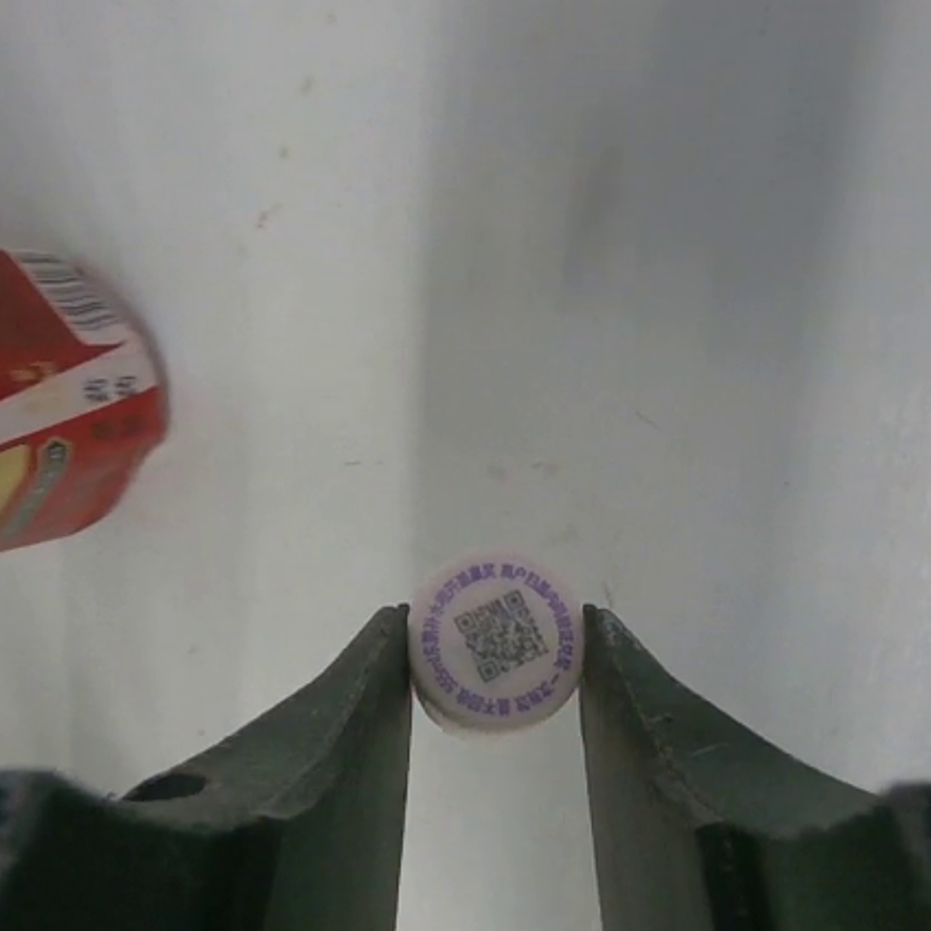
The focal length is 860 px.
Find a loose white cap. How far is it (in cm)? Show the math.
Pixel: (496, 642)
Edges: (496, 553), (496, 730)
Size in the image = 730 − 553 = 177 px
Actual size ≈ 2.7 cm
Distance from the camera = focal length × actual size ÷ size in the image = 860 × 2.7 ÷ 177 = 13.1 cm
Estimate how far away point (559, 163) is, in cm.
17.4
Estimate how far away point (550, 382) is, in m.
0.19
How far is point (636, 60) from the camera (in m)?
0.16
